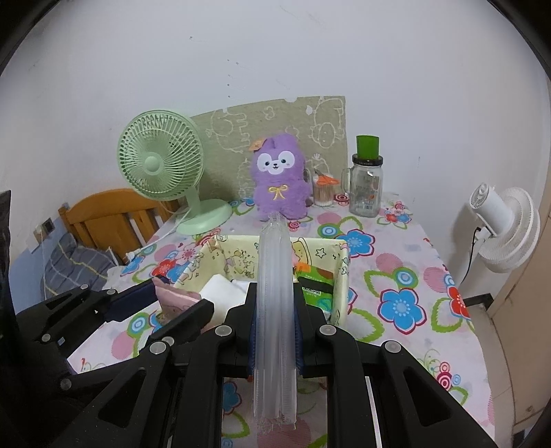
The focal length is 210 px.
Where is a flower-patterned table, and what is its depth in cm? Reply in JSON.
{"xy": [406, 248], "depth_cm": 35.6}
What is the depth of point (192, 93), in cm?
46.6
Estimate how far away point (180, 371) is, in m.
0.06
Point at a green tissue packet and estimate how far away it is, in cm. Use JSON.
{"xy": [315, 288], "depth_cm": 24.5}
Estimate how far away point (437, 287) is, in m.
0.27
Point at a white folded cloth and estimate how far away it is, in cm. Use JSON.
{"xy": [220, 289], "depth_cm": 26.3}
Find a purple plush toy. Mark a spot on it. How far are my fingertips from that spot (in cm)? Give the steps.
Where the fingertips would meet: pixel (275, 294), depth ≈ 12.9 cm
Purple plush toy: pixel (279, 176), depth ≈ 47.1 cm
Ahead = object depth - fingertip depth = 47.1 - 12.9 = 34.2 cm
Right of the fingertips ≈ 1.2 cm
Down from the fingertips ≈ -17.2 cm
Distance = sqrt(ahead^2 + right^2 + down^2) = sqrt(34.2^2 + 1.2^2 + (-17.2)^2) = 38.3 cm
